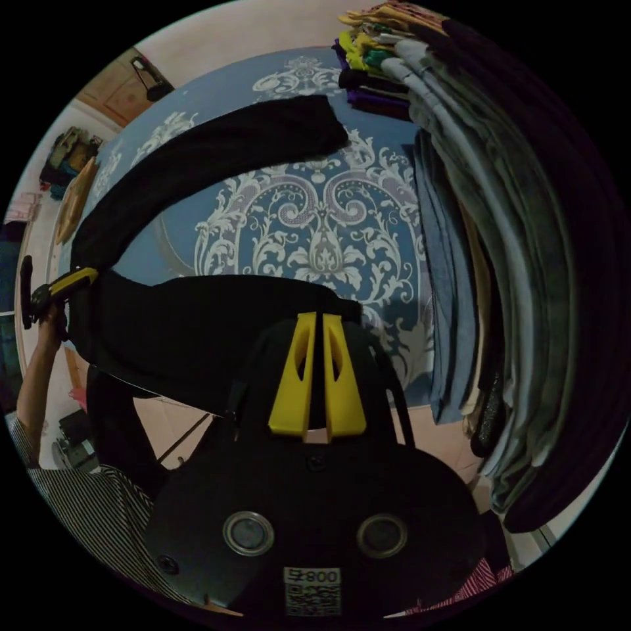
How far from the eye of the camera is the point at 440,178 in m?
0.149

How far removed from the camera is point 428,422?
825mm

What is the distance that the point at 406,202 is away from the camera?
21.4cm

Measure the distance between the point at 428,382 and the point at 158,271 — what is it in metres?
0.483

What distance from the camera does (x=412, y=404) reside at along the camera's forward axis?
23.4 cm

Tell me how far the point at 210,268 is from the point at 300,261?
0.138 meters

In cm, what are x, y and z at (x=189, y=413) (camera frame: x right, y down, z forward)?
(-77.5, 57.1, 91.4)

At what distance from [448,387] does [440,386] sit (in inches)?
0.55

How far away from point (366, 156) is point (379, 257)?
6.66 inches

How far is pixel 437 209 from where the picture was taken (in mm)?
168

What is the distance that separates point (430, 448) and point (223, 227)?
1.371 metres

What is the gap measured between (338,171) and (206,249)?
0.752 ft

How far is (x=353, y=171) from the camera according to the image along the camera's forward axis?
0.708ft

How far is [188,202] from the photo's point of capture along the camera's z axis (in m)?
0.243

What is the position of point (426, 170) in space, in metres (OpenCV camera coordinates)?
(0.139, -0.186, 0.158)

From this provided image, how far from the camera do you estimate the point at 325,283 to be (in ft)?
0.762

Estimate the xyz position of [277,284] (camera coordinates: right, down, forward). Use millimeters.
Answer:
(-48, -47, 238)

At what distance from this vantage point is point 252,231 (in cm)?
23.6
